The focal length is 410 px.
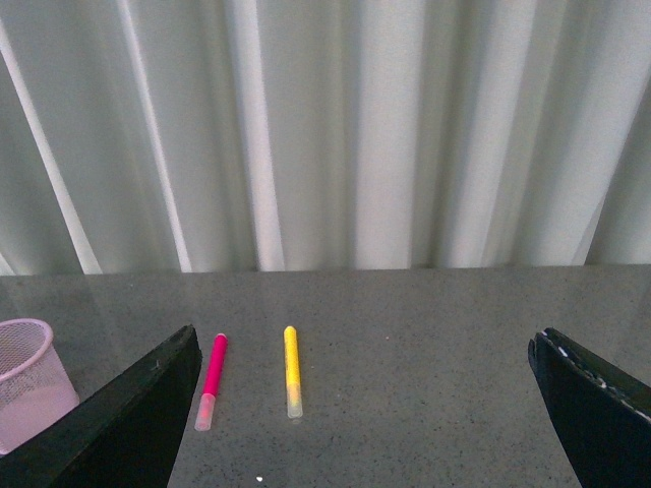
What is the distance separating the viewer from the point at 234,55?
523 mm

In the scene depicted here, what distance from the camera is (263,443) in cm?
38.8

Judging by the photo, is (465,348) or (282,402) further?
(465,348)

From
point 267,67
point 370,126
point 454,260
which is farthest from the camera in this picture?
point 454,260

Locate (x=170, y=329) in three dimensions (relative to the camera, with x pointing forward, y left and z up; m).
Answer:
(0.540, 0.208, -0.108)

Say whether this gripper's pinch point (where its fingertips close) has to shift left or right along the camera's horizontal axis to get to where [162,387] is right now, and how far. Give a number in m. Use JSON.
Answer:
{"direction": "left", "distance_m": 0.041}

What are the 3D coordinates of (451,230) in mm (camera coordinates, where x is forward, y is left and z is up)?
(652, -201, 30)

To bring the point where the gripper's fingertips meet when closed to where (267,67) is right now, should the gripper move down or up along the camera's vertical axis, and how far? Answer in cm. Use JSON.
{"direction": "up", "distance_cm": 24.9}

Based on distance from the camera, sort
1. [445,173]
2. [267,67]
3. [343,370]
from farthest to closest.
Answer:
[445,173] > [267,67] > [343,370]

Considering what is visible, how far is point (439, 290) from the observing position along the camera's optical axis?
1.997ft

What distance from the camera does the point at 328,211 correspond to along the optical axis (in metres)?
0.65

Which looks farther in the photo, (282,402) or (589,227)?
(589,227)

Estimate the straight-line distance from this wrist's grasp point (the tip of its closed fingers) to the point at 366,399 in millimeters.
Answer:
360

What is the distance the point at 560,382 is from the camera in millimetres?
87

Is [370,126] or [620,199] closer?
[370,126]

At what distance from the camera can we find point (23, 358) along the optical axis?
382 millimetres

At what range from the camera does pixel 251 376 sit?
462 mm

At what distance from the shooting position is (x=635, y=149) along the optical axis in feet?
1.93

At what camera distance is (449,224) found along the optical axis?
651mm

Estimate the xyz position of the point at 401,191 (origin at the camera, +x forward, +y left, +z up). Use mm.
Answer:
(605, -112, 86)

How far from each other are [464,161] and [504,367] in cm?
29.1

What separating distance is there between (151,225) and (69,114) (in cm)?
19.9

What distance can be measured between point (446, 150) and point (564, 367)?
0.56m

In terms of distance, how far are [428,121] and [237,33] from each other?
0.28 meters

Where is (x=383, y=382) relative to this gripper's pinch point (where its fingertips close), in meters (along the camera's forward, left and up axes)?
(0.350, -0.057, -0.127)

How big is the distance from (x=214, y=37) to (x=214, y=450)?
495mm

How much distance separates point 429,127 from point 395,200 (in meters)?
0.12
